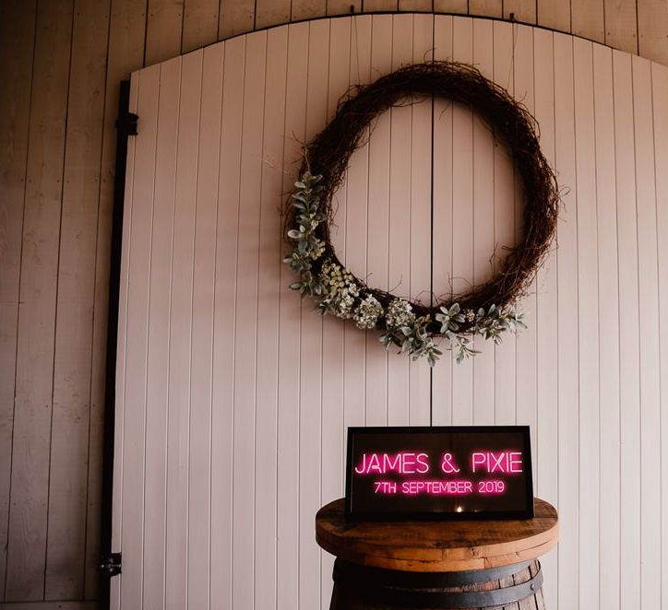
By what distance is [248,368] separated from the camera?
1892mm

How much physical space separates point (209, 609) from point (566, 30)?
8.38 feet

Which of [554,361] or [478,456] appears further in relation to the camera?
[554,361]

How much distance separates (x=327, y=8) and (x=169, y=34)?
619 mm

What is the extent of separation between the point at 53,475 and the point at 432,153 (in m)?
1.83

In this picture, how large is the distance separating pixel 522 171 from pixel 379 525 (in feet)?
4.42

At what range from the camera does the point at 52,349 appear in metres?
1.95

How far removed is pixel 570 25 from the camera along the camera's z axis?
2078 mm

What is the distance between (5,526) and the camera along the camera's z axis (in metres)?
1.91

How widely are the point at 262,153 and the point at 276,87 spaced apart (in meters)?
0.25

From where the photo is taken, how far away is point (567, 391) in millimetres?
1920

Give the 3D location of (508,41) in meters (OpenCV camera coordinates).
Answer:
(0.66, -1.00, 1.99)

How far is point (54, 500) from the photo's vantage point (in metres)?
1.92

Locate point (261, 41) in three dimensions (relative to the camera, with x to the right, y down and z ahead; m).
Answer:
(-0.27, -0.98, 1.96)

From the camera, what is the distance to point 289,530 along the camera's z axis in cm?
187

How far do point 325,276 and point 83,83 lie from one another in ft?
3.99

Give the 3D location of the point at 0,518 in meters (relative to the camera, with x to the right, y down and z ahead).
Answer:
(-1.21, 0.78, 1.91)

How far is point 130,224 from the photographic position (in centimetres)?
191

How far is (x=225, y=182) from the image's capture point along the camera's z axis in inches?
75.7

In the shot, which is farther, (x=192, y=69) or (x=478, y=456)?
(x=192, y=69)
